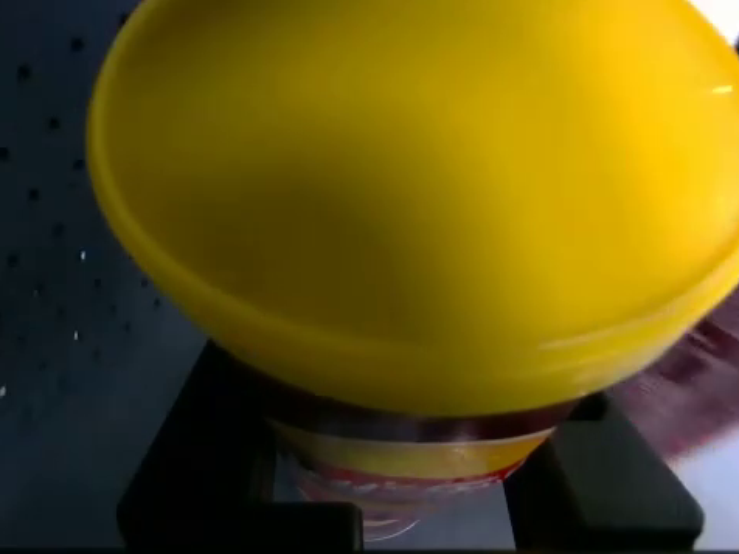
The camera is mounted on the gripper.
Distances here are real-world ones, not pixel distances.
**Question:** What's the length of the vector from point [112, 408] to point [83, 298]?
**Answer:** It comes to 7.2 centimeters.

**Question:** whats closer to the camera point [47, 529] or point [112, 408]
**Answer:** That would be point [47, 529].

**Question:** So how far away from us is point [53, 416] in this picture?
**Answer:** Looks like 29.5 centimeters.

**Question:** From point [79, 75], how far is point [20, 334]?
**Answer:** Close to 14.4 centimeters.

**Question:** Depth of point [20, 334] from the viewer?
**Answer:** I'd say 26.4 centimeters.

**Question:** Estimate the distance that separates point [25, 123] and point [53, 416].
**Answer:** It's about 17.9 centimeters.

**Question:** What's the z-distance of point [83, 298] from the camera?
**Answer:** 28.6 centimeters, roughly.

